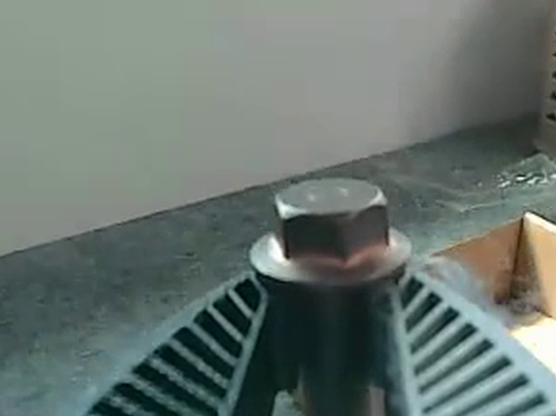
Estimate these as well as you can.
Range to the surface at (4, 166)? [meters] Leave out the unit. 0.503
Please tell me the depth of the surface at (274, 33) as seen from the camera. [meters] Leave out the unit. 0.559
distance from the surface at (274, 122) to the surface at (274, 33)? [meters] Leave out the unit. 0.062
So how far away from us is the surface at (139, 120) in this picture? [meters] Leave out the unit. 0.535
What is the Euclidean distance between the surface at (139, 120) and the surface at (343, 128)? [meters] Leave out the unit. 0.157
